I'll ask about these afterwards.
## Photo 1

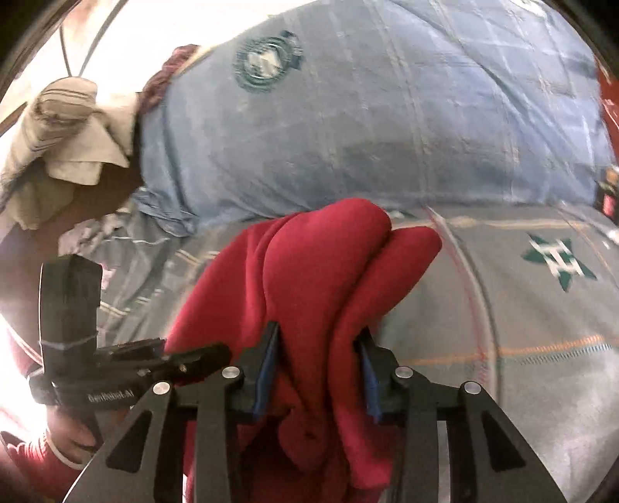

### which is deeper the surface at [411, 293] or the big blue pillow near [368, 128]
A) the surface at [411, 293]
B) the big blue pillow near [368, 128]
B

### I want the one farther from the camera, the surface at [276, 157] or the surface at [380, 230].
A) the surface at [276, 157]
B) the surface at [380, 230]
A

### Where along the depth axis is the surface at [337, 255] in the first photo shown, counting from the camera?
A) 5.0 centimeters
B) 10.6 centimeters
B

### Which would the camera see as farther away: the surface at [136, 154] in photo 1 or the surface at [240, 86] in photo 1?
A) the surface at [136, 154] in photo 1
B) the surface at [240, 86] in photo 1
A

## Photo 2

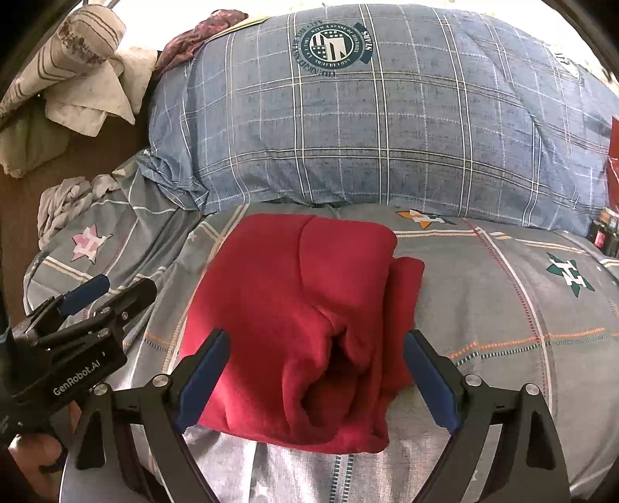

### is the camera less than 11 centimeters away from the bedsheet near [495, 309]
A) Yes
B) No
B

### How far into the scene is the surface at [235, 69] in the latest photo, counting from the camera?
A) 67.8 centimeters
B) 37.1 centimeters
B

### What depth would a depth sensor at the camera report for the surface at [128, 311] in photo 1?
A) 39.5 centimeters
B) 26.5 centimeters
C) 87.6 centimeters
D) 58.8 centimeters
A

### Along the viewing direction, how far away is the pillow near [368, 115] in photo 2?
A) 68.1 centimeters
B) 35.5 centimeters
B

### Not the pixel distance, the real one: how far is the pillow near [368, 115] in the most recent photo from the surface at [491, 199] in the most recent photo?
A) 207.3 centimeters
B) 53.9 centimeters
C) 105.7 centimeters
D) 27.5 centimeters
D

